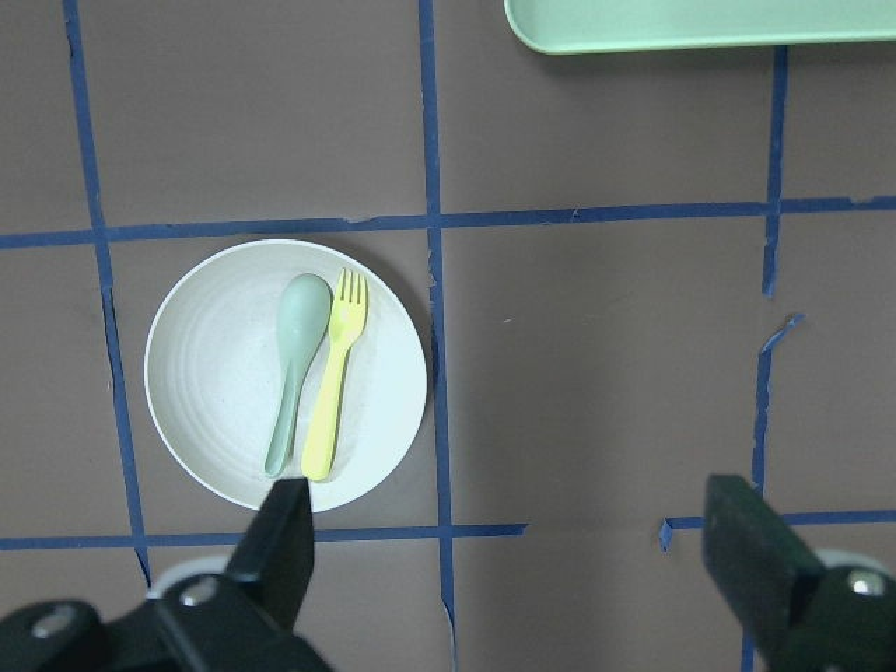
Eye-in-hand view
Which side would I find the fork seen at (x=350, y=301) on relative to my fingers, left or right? left
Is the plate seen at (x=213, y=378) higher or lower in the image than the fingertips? higher
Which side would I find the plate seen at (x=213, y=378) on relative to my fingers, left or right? left
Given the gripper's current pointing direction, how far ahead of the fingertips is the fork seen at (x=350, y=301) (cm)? 30.7
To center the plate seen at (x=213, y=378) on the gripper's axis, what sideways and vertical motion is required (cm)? left by 20.1; down by 6.1
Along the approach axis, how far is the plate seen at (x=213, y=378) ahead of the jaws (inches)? 12.4
